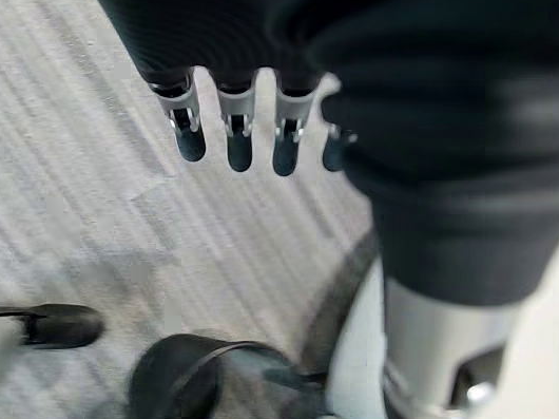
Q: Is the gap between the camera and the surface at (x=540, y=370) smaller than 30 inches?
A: yes
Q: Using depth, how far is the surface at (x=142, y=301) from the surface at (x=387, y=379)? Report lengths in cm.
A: about 59.8 centimeters
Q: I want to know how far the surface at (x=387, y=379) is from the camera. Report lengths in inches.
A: about 3.1 inches
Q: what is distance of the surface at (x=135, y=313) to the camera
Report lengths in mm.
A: about 590 millimeters
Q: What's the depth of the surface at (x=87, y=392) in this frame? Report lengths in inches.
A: about 21.2 inches
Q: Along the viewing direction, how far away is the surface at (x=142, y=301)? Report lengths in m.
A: about 0.598 meters
